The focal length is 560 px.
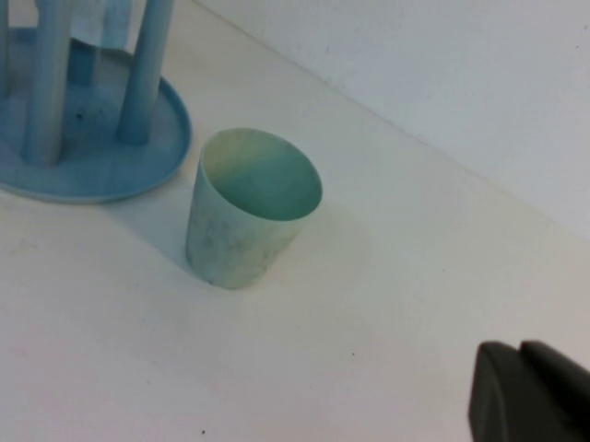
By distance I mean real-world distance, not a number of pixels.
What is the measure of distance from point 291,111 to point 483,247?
22.6cm

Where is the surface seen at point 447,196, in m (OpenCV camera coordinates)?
(0.155, -0.037, 0.563)

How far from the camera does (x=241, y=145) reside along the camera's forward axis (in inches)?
14.25

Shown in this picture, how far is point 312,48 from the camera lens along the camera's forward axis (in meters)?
0.599

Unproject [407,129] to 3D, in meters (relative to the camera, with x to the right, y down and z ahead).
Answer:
(0.126, -0.114, 0.614)

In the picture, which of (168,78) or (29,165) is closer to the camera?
(29,165)

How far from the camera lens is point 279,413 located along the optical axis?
0.338 metres

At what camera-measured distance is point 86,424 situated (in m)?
0.293

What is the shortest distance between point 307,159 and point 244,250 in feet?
0.241

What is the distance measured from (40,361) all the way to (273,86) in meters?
0.365

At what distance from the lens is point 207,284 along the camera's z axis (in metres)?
0.377

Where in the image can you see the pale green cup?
[249,207]

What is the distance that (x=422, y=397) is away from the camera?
38.7 centimetres

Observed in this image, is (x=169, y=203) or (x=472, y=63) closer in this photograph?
(x=169, y=203)

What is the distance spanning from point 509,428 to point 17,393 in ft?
0.893

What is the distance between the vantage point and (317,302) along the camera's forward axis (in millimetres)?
404

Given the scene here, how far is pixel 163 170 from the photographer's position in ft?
1.396

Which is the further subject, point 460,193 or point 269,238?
point 460,193
